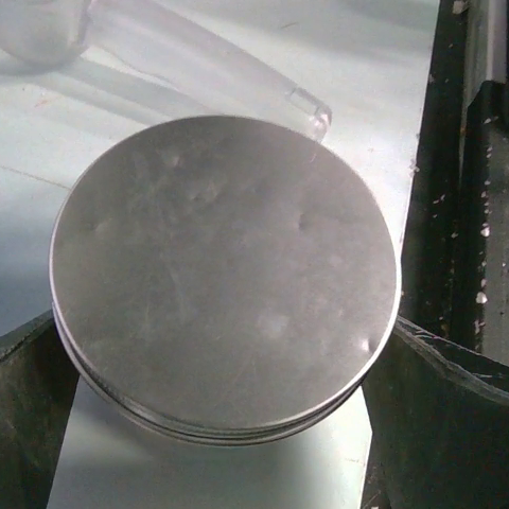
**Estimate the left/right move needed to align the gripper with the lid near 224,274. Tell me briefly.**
My estimate is 0.3 cm to the right.

